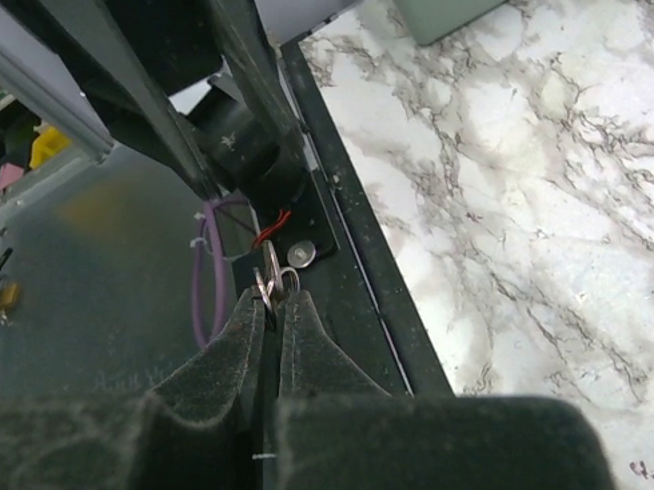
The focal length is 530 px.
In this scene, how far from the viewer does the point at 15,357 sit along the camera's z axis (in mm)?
636

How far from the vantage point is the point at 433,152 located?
1.652 feet

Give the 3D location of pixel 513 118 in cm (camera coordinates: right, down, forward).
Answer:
(17.0, -11.6, 48.3)

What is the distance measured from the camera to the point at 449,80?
538mm

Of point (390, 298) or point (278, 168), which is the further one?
point (278, 168)

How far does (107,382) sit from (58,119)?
37.9cm

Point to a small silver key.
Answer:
(274, 279)

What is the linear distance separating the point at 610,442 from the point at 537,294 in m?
0.109

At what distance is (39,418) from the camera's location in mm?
32

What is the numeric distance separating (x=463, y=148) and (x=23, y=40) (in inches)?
21.73

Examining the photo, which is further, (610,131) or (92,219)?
(92,219)

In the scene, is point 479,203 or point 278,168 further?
point 278,168

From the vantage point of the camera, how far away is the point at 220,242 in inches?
22.22

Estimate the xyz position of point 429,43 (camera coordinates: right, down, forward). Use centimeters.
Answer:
(11.1, -22.0, 57.0)

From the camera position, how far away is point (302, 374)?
3.36 inches

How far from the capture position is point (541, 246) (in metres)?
0.415

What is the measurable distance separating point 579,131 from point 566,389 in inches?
8.57

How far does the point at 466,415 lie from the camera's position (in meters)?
0.033
